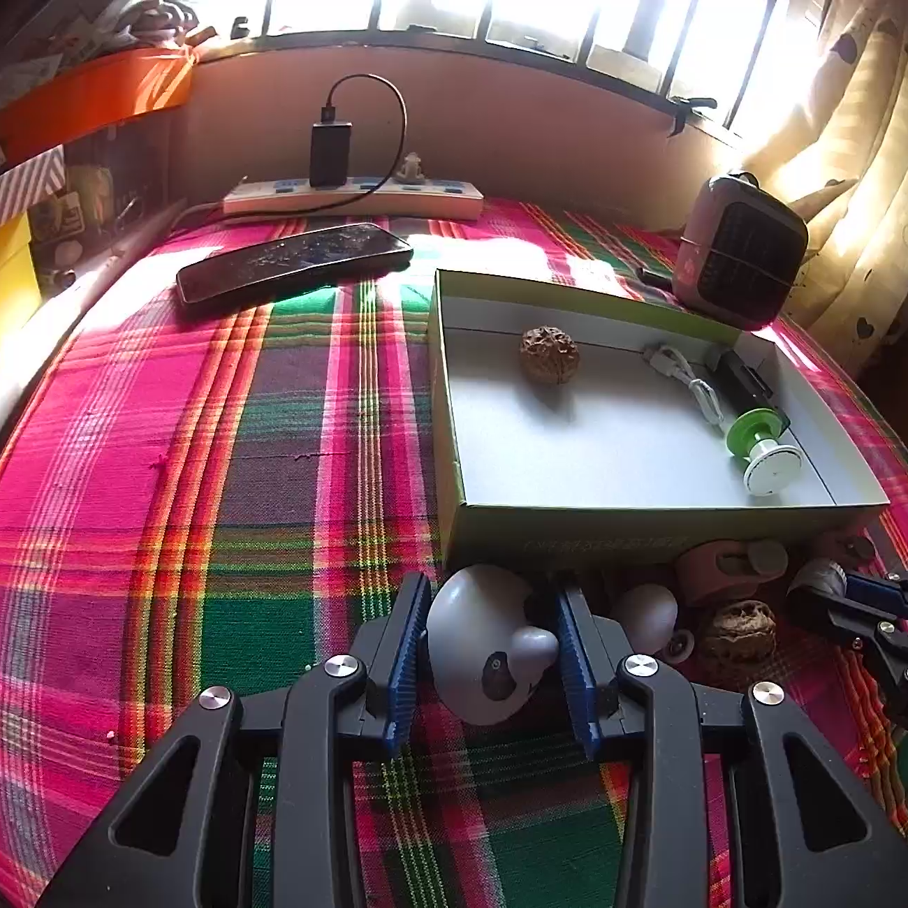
To have a horizontal scan of the image reach the phone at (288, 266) before the walnut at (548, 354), should it begin at the left or right edge?
left
Approaching the phone to sweep it apart from the walnut: come at it from the left or right, in camera terms?
right
To centre the green-edged white box at (610, 464) in the photo, should the green-edged white box at (610, 464) be slid right or left, as seen from the camera?
left
